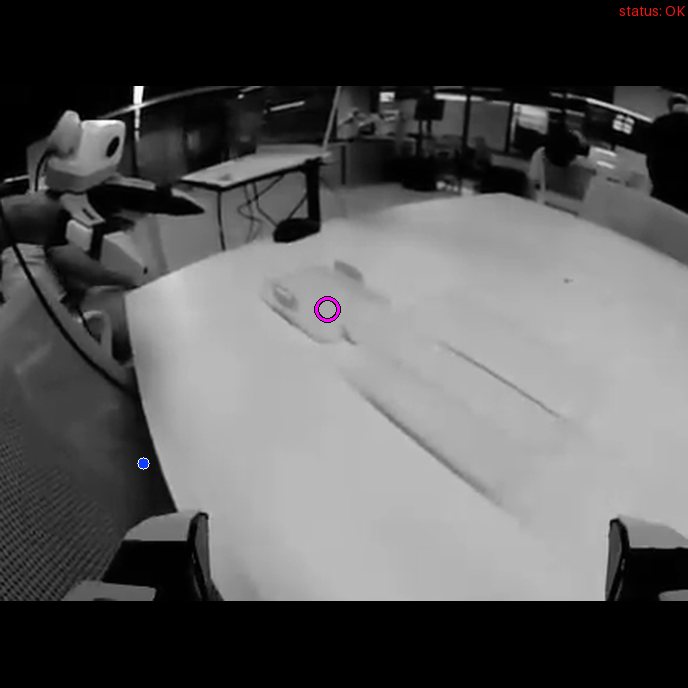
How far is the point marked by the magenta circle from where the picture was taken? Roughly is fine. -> About 41 cm.
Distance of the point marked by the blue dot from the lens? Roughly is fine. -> About 26 cm.
